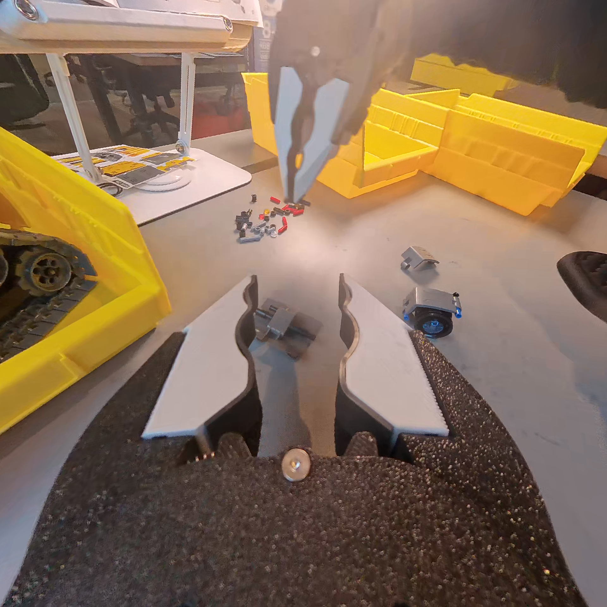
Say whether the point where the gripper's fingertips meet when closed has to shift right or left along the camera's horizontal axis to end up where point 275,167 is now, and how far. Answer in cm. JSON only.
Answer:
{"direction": "left", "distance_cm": 4.9}

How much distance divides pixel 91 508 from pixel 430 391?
3.20 inches

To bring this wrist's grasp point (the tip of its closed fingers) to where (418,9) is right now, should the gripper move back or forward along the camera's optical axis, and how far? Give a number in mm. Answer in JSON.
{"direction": "forward", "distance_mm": 46}

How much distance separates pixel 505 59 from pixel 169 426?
13.28 inches

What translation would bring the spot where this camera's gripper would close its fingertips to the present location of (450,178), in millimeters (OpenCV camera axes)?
(268, -214, 310)

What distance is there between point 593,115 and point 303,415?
124.7 centimetres

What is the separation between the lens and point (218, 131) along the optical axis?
1889 mm

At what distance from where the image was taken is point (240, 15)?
12.09 inches

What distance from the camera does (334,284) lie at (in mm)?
267

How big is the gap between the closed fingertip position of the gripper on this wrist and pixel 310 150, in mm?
141

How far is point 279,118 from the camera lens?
0.228 m

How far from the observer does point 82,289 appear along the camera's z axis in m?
0.221

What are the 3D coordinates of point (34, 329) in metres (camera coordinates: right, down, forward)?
(-0.200, 0.020, 0.190)

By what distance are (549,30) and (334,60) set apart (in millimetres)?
156

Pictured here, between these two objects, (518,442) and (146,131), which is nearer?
(518,442)

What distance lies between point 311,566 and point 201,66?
6.307 ft

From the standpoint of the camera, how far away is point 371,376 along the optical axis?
0.077m

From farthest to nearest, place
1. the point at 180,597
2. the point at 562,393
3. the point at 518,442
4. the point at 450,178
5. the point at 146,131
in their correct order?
1. the point at 146,131
2. the point at 450,178
3. the point at 562,393
4. the point at 518,442
5. the point at 180,597

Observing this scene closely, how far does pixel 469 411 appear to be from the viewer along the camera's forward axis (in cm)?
6.7

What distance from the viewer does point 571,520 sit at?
0.503 feet

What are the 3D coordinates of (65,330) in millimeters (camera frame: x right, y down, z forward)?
(-136, 16, 146)

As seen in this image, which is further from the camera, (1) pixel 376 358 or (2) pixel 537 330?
(2) pixel 537 330

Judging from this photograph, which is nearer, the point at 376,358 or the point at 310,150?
the point at 376,358

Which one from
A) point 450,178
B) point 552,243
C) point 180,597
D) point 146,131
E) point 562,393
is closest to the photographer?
point 180,597

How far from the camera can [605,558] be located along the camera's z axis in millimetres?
143

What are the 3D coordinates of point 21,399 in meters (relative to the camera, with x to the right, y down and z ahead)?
(-0.146, 0.050, 0.132)

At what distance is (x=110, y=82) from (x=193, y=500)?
2280mm
